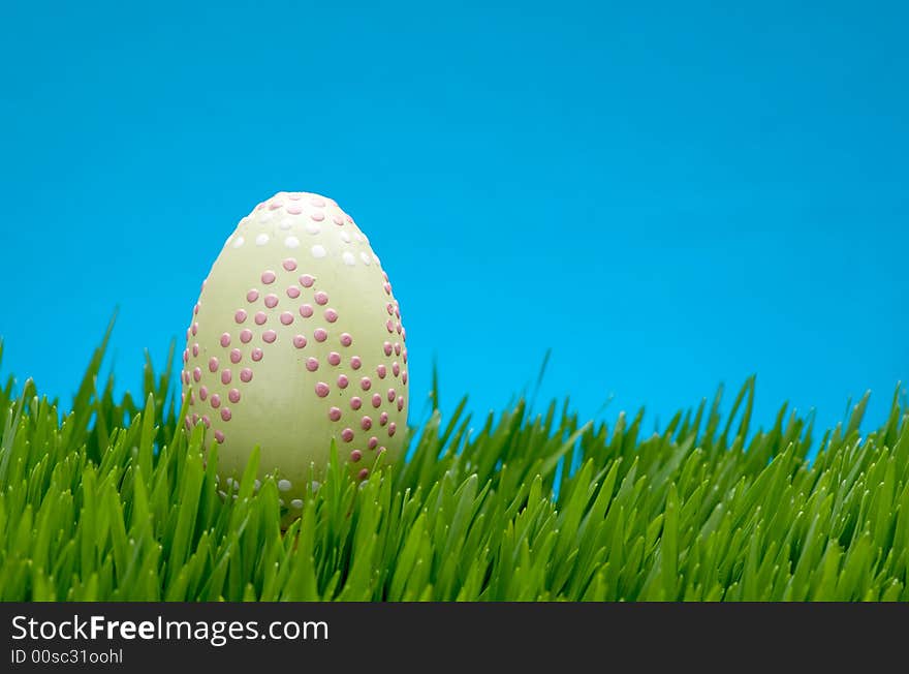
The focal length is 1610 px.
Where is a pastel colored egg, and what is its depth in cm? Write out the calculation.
Position in the image: (295, 347)
Endpoints: (292, 192), (299, 512)
Size in the image = √((299 - 292)² + (512 - 192)²) = 320 px
Real size ≈ 6.3 cm
Depth = focal length · real size / size in the image = 1610 · 6.3 / 320 = 31.7 cm
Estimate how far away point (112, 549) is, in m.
0.283
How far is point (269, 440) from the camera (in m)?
0.315
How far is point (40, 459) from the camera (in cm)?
32.9
